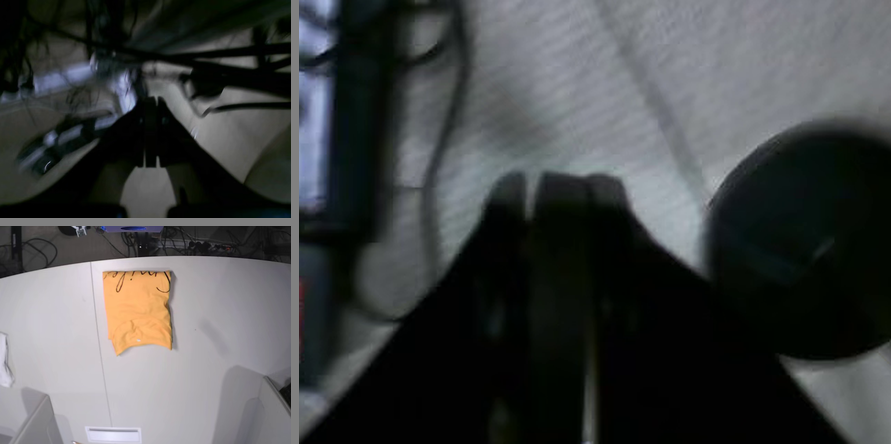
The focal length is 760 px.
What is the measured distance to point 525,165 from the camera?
660mm

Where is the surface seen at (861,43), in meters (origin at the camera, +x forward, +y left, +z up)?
(0.634, -0.213, 0.141)

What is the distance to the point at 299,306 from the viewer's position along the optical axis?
0.594 metres

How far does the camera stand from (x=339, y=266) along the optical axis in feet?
2.003

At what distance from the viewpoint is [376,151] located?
60.1 centimetres

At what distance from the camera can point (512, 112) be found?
647mm

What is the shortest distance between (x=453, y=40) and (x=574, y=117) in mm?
115

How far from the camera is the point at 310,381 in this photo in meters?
0.615

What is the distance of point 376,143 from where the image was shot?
59.9cm

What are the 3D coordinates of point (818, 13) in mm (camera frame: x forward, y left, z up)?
(626, -176, 163)

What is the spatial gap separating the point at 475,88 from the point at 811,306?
1.156ft

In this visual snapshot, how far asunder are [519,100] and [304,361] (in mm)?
281

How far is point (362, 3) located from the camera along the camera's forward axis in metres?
0.563

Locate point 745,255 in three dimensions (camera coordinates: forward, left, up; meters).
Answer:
(0.670, -0.131, -0.031)

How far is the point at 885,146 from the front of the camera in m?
0.649
